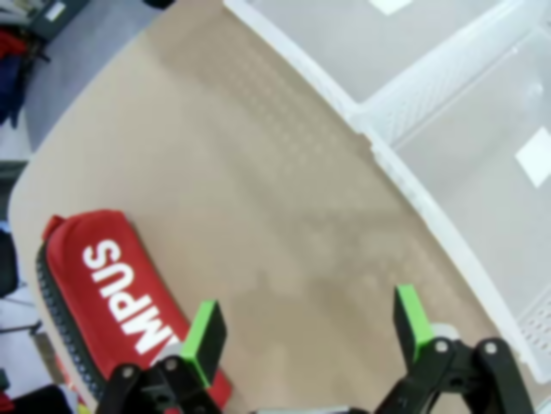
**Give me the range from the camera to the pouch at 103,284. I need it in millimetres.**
227

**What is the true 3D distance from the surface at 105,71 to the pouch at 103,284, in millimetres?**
266

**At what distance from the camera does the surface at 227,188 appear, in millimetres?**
267

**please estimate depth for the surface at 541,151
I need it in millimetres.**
202

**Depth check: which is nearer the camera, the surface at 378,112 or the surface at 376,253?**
surface at 378,112

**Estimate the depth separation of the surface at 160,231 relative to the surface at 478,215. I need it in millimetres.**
66

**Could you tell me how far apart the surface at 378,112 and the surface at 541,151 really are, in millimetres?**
176

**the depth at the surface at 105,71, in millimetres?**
325

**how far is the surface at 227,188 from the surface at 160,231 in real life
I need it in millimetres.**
77

